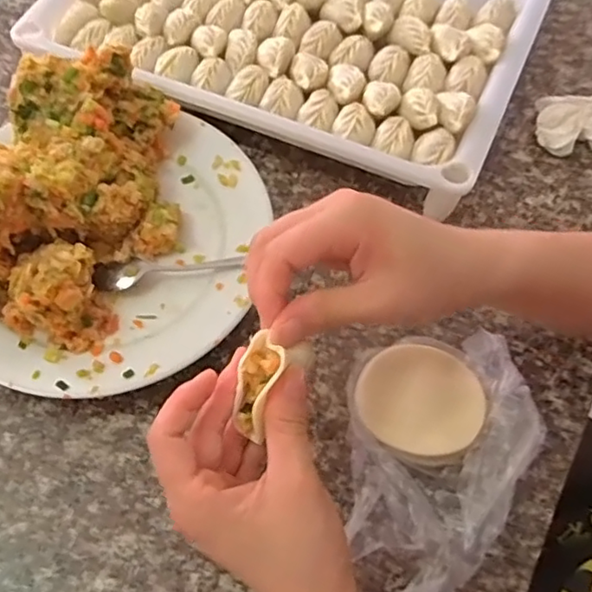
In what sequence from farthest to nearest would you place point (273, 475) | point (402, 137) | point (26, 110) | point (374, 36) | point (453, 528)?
point (374, 36) > point (402, 137) > point (26, 110) > point (453, 528) > point (273, 475)

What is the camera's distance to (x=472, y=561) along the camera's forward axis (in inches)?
13.19

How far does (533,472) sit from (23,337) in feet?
1.091

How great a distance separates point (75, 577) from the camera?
32.4 cm

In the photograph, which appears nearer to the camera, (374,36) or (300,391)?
(300,391)

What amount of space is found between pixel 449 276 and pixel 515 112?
11.81 inches

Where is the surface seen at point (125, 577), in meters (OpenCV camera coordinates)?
(-0.097, 0.163, 0.327)

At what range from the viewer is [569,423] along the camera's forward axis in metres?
0.403

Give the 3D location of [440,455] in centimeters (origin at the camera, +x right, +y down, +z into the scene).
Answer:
(8.3, 9.4, 36.3)

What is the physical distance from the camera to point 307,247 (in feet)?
0.933

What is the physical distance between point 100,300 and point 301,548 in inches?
8.88

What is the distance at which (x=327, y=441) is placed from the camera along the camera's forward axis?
0.382m

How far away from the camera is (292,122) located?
0.458 m

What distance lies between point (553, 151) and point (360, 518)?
0.327 meters

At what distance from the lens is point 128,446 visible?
1.202 feet

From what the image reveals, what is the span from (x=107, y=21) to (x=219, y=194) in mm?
189

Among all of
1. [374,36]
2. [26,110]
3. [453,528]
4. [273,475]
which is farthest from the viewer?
[374,36]

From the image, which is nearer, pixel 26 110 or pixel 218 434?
pixel 218 434

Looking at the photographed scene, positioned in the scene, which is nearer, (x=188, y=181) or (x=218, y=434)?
(x=218, y=434)

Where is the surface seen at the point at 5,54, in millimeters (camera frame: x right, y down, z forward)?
(-262, -217, 539)

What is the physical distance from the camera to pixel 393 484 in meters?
0.361

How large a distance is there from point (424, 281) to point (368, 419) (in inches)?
4.45

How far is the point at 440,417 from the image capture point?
37.2cm
